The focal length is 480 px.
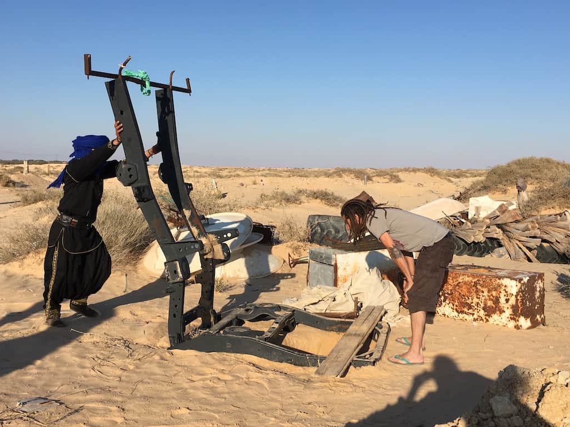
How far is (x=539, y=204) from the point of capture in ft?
48.4

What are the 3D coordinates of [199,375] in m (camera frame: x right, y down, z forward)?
(-0.68, 1.28, 3.79)

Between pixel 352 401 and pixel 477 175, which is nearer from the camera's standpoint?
pixel 352 401

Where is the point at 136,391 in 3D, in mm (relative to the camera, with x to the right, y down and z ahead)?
(-1074, 1287, 3457)

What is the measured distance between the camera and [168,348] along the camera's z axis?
4317mm

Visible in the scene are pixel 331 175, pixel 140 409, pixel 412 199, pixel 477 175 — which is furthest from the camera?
pixel 477 175

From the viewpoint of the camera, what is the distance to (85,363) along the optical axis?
3955 mm

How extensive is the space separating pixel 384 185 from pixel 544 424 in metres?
27.9

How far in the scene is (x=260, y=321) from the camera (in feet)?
17.4

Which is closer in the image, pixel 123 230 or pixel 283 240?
pixel 123 230

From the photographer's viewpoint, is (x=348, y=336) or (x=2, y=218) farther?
(x=2, y=218)

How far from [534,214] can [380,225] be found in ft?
28.9

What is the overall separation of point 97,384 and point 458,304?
12.6ft

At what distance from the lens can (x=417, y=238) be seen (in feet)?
14.1

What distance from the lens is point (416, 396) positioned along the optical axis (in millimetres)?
3525

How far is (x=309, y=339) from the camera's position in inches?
192

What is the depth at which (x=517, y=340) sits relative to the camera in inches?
187

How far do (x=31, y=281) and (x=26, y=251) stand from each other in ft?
3.63

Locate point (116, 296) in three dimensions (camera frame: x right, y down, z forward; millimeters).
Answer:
(-2245, 1111, 6368)

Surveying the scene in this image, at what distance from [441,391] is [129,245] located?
20.2 ft

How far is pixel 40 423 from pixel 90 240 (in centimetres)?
228

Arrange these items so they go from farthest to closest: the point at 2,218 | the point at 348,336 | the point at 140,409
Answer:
the point at 2,218 > the point at 348,336 > the point at 140,409

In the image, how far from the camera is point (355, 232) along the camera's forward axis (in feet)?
13.5
